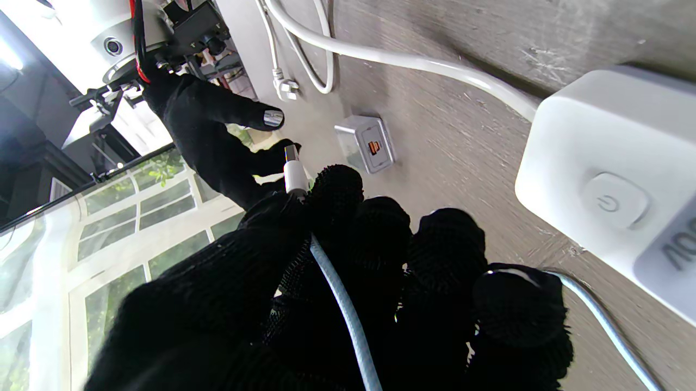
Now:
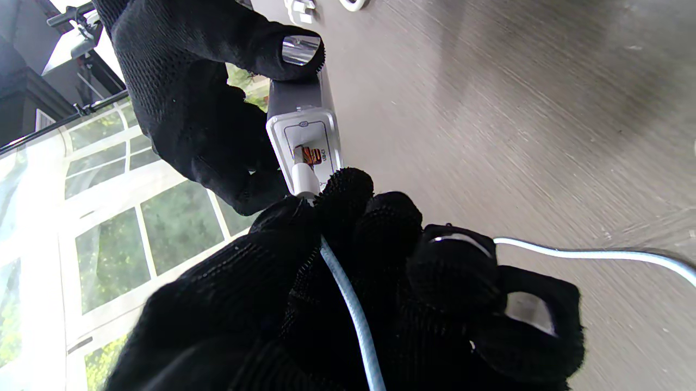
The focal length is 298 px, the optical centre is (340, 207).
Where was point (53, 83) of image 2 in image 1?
[71, 155]
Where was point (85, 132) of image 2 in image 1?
[99, 198]
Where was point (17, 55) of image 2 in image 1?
[38, 130]
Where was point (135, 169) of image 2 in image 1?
[144, 228]
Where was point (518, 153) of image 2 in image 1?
[452, 198]
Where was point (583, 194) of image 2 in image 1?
[497, 228]
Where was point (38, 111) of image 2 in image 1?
[54, 179]
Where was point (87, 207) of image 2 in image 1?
[98, 267]
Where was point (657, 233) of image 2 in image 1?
[546, 254]
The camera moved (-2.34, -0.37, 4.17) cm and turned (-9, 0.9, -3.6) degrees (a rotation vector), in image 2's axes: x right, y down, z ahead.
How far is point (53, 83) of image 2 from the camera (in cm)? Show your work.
Same point in image 1: (71, 155)
Lens distortion: small
With the camera's turn undone = (71, 155) rotated by (9, -0.9, 3.6) degrees = (55, 85)
Disparity in x = 55 - 53 = 2 px, too small to triangulate
Depth ~ 248.3 cm
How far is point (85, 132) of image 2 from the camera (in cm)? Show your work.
Same point in image 1: (99, 198)
Lens distortion: small
With the camera's turn undone = (99, 198) rotated by (9, -0.9, 3.6) degrees = (88, 134)
Disparity in x = 88 - 85 = 3 px, too small to triangulate
Depth ~ 74.2 cm
